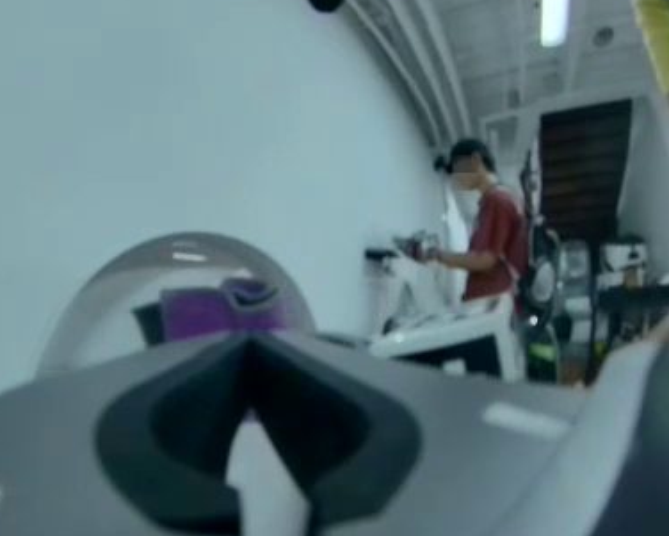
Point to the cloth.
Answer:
(217, 316)

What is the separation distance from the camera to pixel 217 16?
499 mm

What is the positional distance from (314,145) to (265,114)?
26.5cm

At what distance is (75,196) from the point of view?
11.79 inches

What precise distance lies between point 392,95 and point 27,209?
2.378 m

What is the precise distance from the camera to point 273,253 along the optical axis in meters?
0.765

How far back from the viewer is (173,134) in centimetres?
44.9

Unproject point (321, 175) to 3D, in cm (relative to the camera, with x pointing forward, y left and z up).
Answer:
(98.4, 4.0, 34.6)

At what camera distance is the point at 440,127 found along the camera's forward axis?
9.462 feet

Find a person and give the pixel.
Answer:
(491, 234)

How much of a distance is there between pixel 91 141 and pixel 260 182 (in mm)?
455

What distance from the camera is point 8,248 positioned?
215 millimetres

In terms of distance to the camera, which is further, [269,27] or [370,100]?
[370,100]

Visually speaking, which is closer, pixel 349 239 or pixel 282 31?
pixel 282 31

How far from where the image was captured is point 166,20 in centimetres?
37.1

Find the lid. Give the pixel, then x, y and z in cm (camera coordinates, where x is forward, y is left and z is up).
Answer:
(121, 278), at (20.5, 19.7, -2.1)

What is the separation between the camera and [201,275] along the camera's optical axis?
28.7 cm

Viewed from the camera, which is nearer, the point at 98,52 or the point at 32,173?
the point at 32,173

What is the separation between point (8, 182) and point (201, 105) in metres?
0.457

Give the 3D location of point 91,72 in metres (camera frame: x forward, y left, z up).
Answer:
(0.267, 0.432, 0.351)
